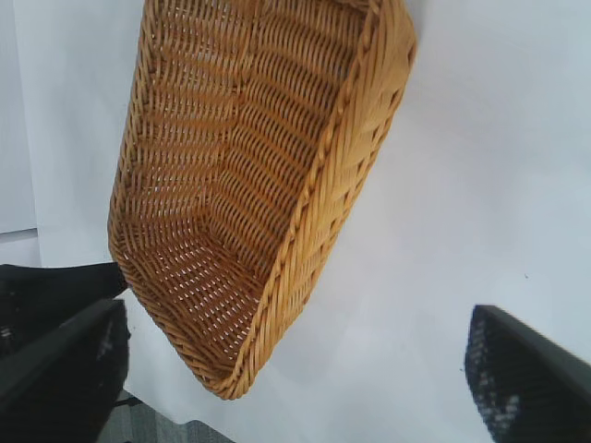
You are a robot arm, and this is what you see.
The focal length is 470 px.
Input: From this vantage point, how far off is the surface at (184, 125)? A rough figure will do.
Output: 37 cm
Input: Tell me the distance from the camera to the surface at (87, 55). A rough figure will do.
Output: 54 cm
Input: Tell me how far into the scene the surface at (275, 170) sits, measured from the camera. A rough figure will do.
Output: 36 cm
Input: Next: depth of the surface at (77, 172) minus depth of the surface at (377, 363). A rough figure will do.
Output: 26 cm
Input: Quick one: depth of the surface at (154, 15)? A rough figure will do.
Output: 32 cm
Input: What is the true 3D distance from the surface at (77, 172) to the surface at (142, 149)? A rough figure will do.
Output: 28 cm
